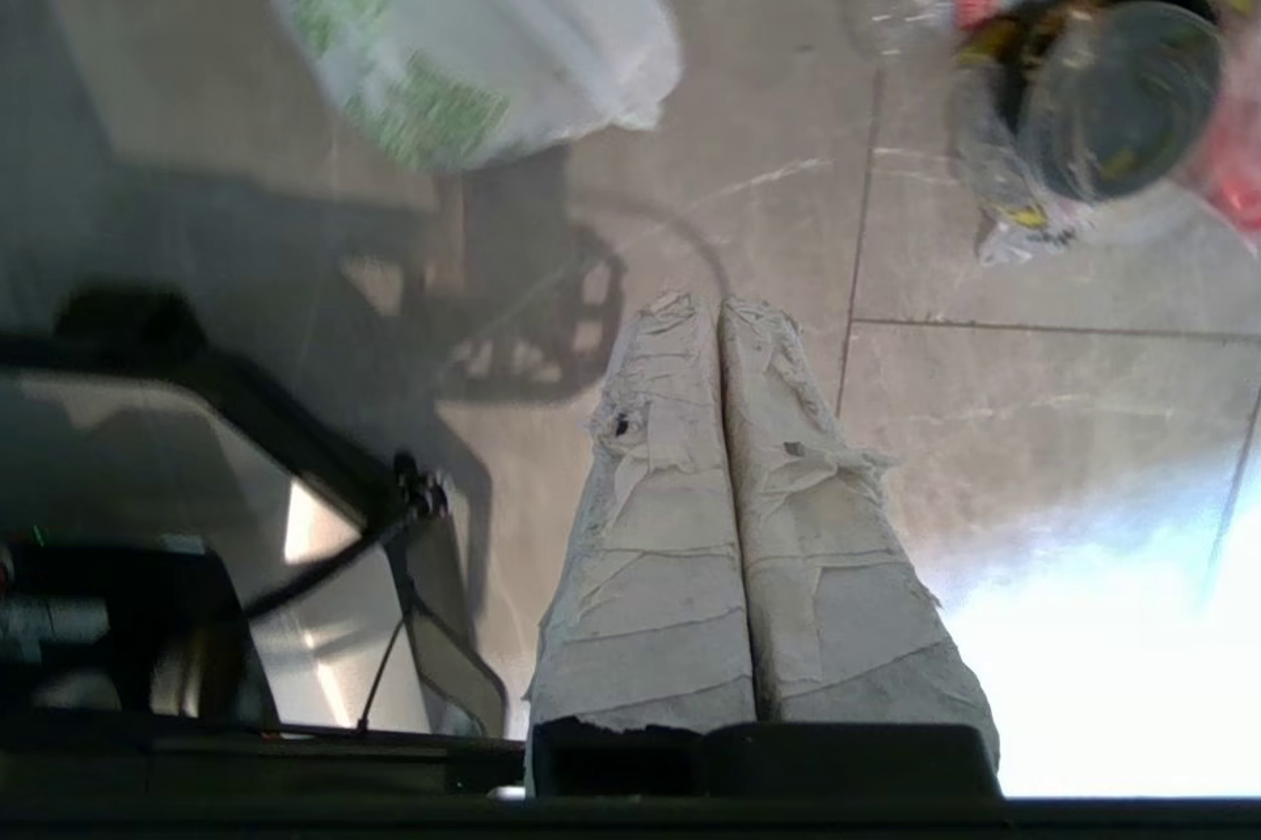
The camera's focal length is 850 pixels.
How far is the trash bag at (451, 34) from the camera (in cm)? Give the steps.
Real size ≈ 22.8 cm
Endpoints: (292, 34), (675, 34)
Apparent size = 675 − 292 = 383 px
Distance = focal length × real size ÷ apparent size = 850 × 22.8 ÷ 383 = 50.6 cm
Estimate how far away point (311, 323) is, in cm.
69.5
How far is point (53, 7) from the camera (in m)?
0.622
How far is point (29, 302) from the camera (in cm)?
67.6
